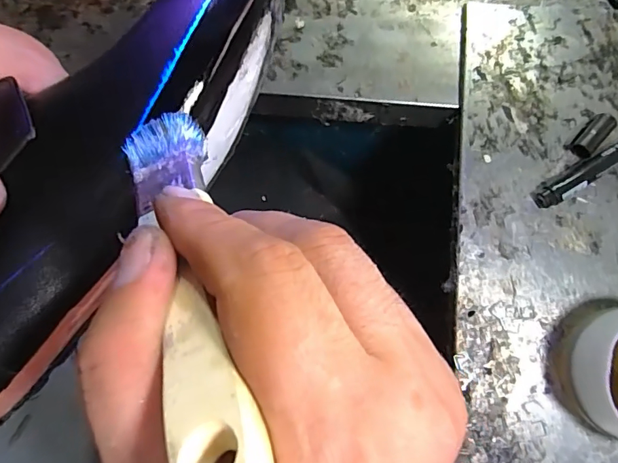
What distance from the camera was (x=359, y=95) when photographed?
38.9 cm

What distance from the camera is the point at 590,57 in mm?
377

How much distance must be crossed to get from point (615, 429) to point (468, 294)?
0.419ft

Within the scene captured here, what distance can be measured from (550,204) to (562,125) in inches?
2.86

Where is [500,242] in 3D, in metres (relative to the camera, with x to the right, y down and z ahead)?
(0.148, 0.009, 0.351)

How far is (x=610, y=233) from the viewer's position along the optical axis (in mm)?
348

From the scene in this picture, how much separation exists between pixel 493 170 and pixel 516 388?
166mm

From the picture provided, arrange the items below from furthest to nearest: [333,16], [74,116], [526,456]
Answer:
[333,16], [526,456], [74,116]

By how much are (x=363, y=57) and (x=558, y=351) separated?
283 millimetres

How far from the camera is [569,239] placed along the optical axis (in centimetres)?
34.9

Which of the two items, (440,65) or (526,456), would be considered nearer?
(526,456)

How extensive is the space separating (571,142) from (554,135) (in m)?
0.01

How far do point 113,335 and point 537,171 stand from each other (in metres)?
0.35

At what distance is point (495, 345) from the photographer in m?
0.34

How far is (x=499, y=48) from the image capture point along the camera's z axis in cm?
38.2

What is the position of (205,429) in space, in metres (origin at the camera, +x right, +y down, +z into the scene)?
(-0.019, 0.037, 0.087)

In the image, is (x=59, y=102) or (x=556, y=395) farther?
(x=556, y=395)

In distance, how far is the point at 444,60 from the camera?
39.0 centimetres

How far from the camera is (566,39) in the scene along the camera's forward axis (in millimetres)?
382

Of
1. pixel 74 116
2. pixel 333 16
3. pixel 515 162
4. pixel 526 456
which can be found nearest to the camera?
pixel 74 116

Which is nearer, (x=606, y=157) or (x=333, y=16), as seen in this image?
(x=606, y=157)

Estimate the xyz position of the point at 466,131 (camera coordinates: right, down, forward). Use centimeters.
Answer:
(12.8, -8.2, 37.1)

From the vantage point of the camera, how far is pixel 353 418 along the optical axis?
85 mm
